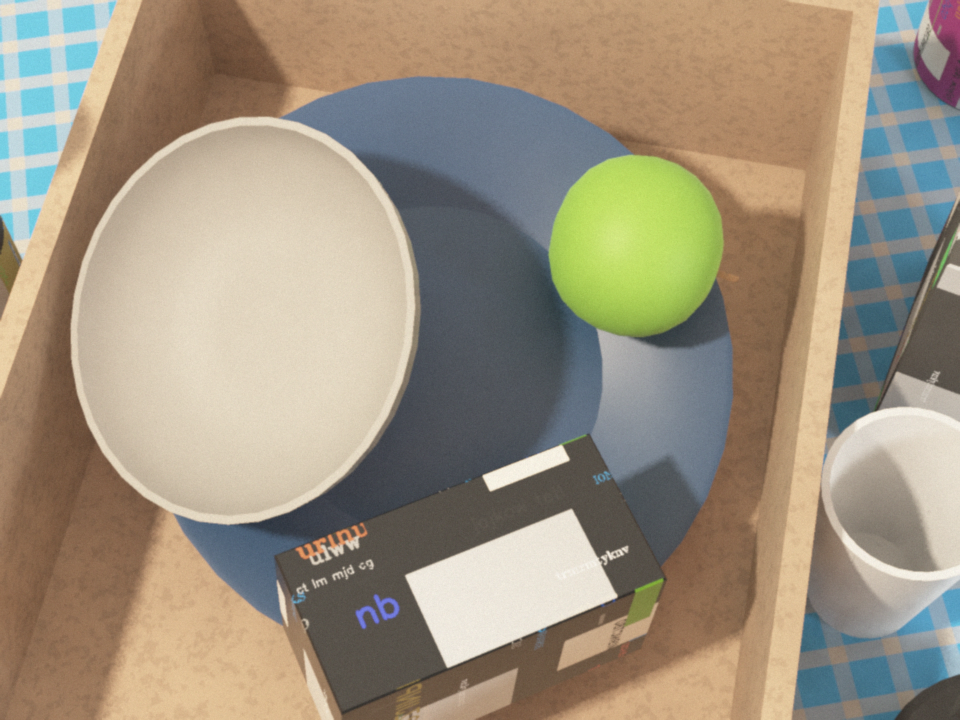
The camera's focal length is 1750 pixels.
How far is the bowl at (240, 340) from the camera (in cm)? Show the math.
True size ≈ 14.6 cm
Opposite edges: (196, 519), (295, 122)
Size in the image = √((295 - 196)² + (519 - 122)²) = 409 px
Distance = focal length × true size / size in the image = 1750 × 14.6 / 409 = 62.5 cm
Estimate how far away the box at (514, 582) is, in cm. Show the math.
True size ≈ 13.2 cm
Opposite edges: (299, 666), (642, 533)
Size in the image = √((642 - 299)² + (666 - 533)²) = 368 px
Distance = focal length × true size / size in the image = 1750 × 13.2 / 368 = 62.8 cm
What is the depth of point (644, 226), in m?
0.633
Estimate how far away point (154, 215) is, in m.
0.665
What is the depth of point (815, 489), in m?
0.606
